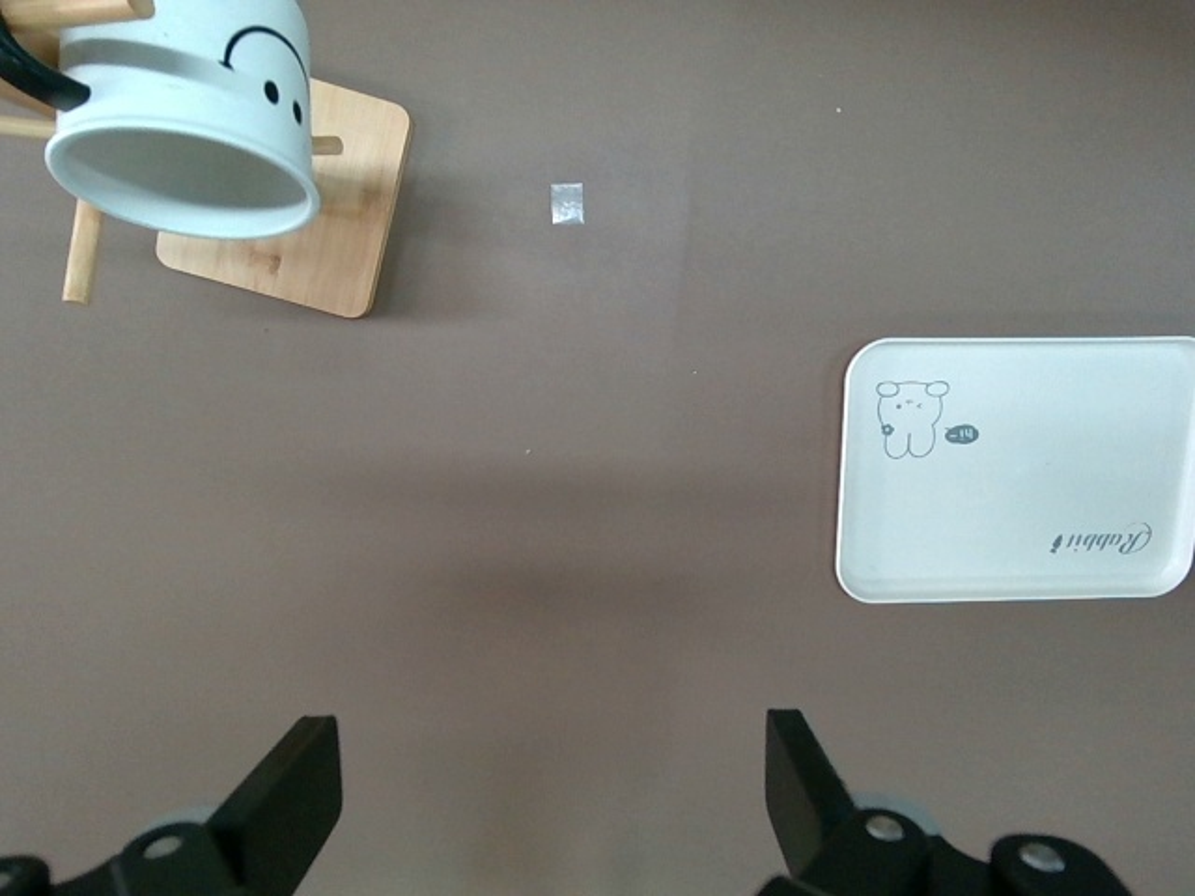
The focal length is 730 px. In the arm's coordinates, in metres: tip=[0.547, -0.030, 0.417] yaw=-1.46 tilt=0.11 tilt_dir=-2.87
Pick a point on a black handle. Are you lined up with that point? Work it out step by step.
Black handle: pixel (60, 84)
Going straight down, the gripper lands at: (580, 433)
Gap right in the image ≈ -0.167 m
Gap up in the image ≈ 0.174 m
Image right, in the arm's axes = (cos(yaw), sin(yaw)) = (cos(-1.46), sin(-1.46)) = (0.111, -0.994)
Image up, in the arm's axes = (-sin(yaw), cos(yaw)) = (0.994, 0.111)
Move = gap right × image right + gap up × image up = -0.167 × (0.111, -0.994) + 0.174 × (0.994, 0.111) = (0.154, 0.185) m
Goal = tip + move = (0.547, -0.030) + (0.154, 0.185) = (0.701, 0.155) m
Distance to move = √(0.154² + 0.185²) = 0.241 m
Lined up (within 0.02 m)? 0.241 ≥ 0.02, so no
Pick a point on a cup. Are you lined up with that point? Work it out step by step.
Cup: pixel (183, 103)
Going straight down, the gripper lands at: (580, 433)
Gap right in the image ≈ -0.131 m
Gap up in the image ≈ 0.170 m
Image right, in the arm's axes = (cos(yaw), sin(yaw)) = (cos(-1.46), sin(-1.46)) = (0.111, -0.994)
Image up, in the arm's axes = (-sin(yaw), cos(yaw)) = (0.994, 0.111)
Move = gap right × image right + gap up × image up = -0.131 × (0.111, -0.994) + 0.170 × (0.994, 0.111) = (0.154, 0.149) m
Goal = tip + move = (0.547, -0.030) + (0.154, 0.149) = (0.701, 0.119) m
Distance to move = √(0.154² + 0.149²) = 0.214 m
Lined up (within 0.02 m)? 0.214 ≥ 0.02, so no
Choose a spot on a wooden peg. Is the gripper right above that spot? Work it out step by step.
Wooden peg: pixel (88, 219)
Going straight down, the gripper lands at: (580, 433)
Gap right in the image ≈ -0.208 m
Gap up in the image ≈ 0.140 m
Image right, in the arm's axes = (cos(yaw), sin(yaw)) = (cos(-1.46), sin(-1.46)) = (0.111, -0.994)
Image up, in the arm's axes = (-sin(yaw), cos(yaw)) = (0.994, 0.111)
Move = gap right × image right + gap up × image up = -0.208 × (0.111, -0.994) + 0.140 × (0.994, 0.111) = (0.116, 0.222) m
Goal = tip + move = (0.547, -0.030) + (0.116, 0.222) = (0.663, 0.192) m
Distance to move = √(0.116² + 0.222²) = 0.250 m
Lined up (within 0.02 m)? 0.250 ≥ 0.02, so no
